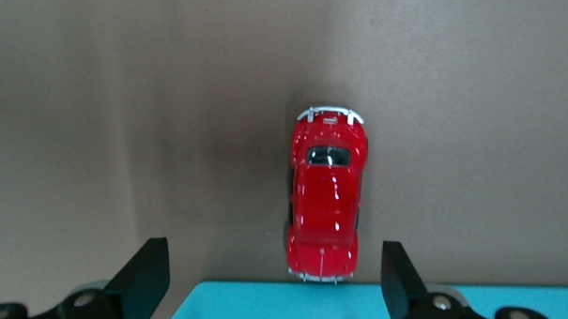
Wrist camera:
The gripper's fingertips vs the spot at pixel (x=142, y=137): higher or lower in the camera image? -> Lower.
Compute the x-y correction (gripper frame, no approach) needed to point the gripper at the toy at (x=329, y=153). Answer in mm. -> Right by 26 millimeters, up by 35 millimeters.
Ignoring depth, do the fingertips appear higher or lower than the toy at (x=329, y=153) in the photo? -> Lower.
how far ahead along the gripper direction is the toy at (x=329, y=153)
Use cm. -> 4.6 centimeters.
